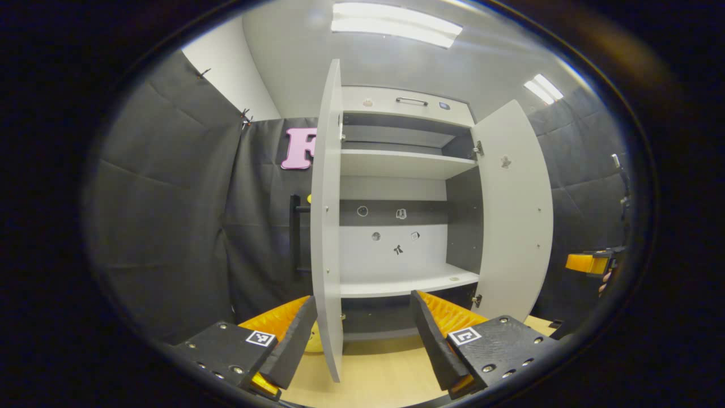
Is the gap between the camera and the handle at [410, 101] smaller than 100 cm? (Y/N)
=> Y.
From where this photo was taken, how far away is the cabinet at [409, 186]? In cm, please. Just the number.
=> 76.4
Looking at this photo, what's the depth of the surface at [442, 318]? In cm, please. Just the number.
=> 9.4
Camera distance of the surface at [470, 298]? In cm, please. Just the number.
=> 52.4
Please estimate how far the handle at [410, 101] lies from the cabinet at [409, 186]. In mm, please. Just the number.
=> 407
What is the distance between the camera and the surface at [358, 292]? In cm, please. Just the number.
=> 48.7
